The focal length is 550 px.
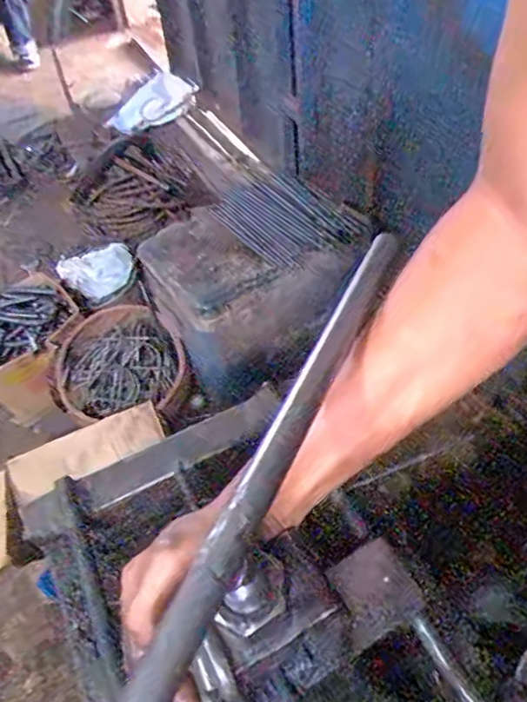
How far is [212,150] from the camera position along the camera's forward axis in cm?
227.8

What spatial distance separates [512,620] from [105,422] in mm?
941

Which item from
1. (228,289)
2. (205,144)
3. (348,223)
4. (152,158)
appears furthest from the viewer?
(205,144)

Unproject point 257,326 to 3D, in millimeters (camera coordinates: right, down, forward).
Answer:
(-12, -54, 1210)

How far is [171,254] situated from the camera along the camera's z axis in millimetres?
1329

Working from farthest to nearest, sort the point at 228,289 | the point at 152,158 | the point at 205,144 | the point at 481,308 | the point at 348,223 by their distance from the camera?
the point at 205,144, the point at 152,158, the point at 348,223, the point at 228,289, the point at 481,308

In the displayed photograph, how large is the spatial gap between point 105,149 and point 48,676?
153.8cm

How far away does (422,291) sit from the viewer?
326 mm

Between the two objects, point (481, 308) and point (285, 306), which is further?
point (285, 306)

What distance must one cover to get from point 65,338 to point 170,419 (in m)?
0.338

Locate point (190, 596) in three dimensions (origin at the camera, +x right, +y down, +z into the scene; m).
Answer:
(-0.029, 0.098, 0.222)

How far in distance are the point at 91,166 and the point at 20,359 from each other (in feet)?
3.948

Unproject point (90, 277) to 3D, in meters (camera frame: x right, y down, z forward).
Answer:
(-0.490, -0.209, 1.573)

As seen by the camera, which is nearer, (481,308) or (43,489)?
(481,308)

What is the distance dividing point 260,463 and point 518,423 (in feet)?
0.855

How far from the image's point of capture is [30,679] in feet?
3.420

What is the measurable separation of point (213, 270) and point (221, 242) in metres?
0.239

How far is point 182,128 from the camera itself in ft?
7.912

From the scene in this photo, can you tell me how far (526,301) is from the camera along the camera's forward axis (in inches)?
12.26

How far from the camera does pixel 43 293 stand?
141.3cm

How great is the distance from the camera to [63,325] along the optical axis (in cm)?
136.9

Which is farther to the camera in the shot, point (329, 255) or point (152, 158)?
point (152, 158)

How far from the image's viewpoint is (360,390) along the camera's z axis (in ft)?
1.059
